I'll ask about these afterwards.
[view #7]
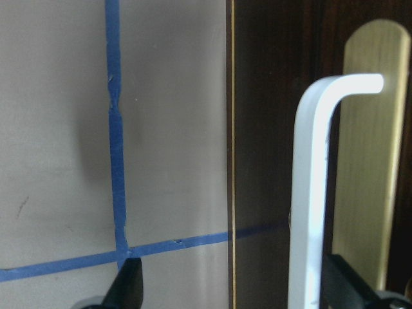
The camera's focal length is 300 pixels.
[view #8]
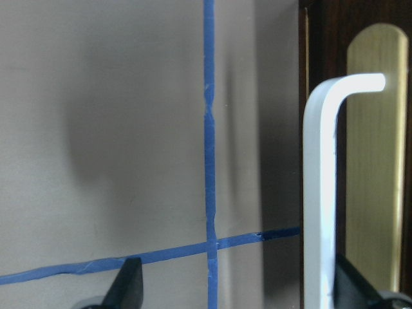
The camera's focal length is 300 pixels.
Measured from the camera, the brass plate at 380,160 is 0.16 meters away.
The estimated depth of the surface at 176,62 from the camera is 0.25 meters.
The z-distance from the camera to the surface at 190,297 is 0.28 meters.
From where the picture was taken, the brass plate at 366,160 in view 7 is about 0.12 meters away.
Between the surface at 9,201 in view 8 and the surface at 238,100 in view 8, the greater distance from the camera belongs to the surface at 238,100 in view 8.
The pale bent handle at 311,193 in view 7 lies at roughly 0.12 meters from the camera.
